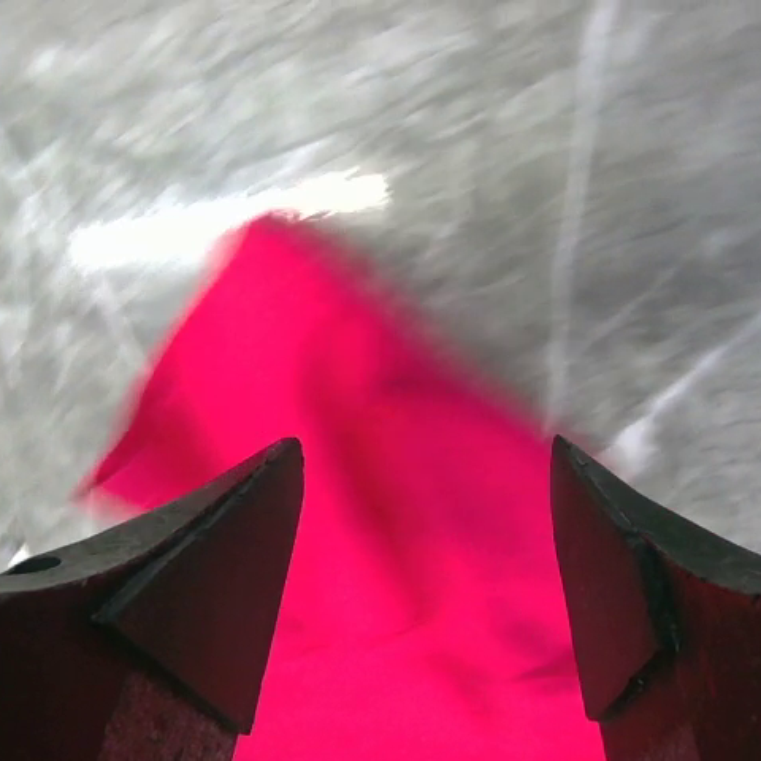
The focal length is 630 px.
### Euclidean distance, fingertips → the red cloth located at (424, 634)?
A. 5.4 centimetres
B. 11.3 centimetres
B. 11.3 centimetres

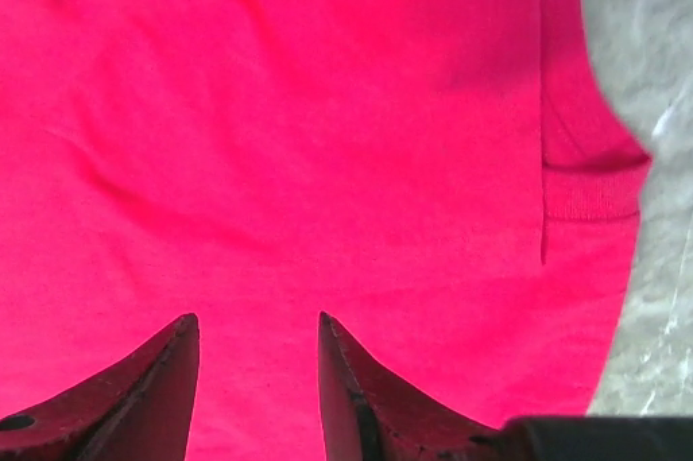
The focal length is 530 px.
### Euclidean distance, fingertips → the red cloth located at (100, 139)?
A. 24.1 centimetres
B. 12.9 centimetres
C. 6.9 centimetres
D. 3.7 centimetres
B. 12.9 centimetres

